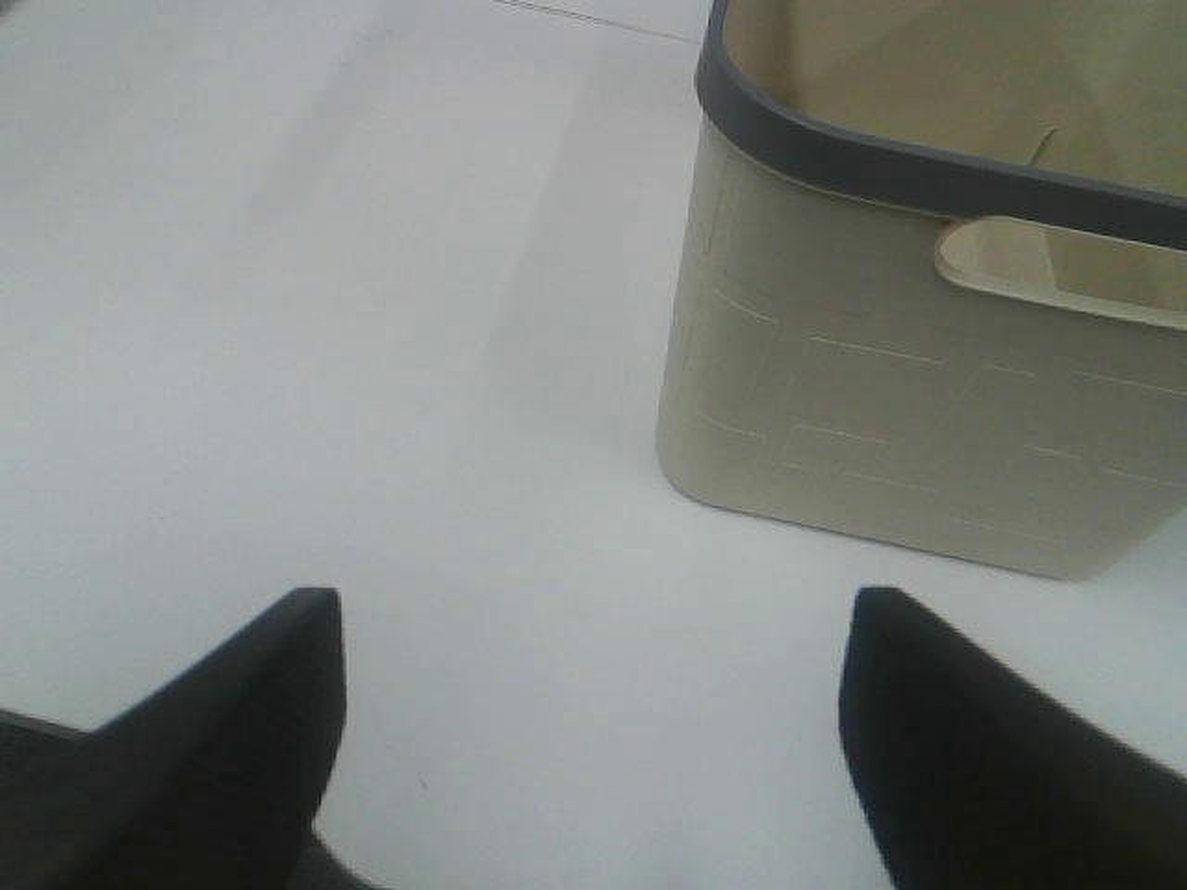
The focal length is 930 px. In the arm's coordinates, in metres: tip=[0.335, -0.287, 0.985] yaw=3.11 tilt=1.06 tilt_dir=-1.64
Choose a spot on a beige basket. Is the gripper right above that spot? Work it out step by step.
Beige basket: pixel (891, 425)
Going straight down, the gripper lands: below the picture
Gap right in the picture ≈ 0.130 m
Gap up in the picture ≈ 0.168 m
Picture right, in the arm's axes = (cos(yaw), sin(yaw)) = (cos(3.11), sin(3.11)) = (-1.000, 0.032)
Picture up, in the arm's axes = (-sin(yaw), cos(yaw)) = (-0.032, -1.000)
Move = gap right × picture right + gap up × picture up = 0.130 × (-1.000, 0.032) + 0.168 × (-0.032, -1.000) = (-0.135, -0.164) m
Target = tip + move = (0.335, -0.287) + (-0.135, -0.164) = (0.200, -0.451) m
Distance to move = √((-0.135)² + (-0.164)²) = 0.212 m
Lined up (within 0.02 m)? 0.212 ≥ 0.02, so no
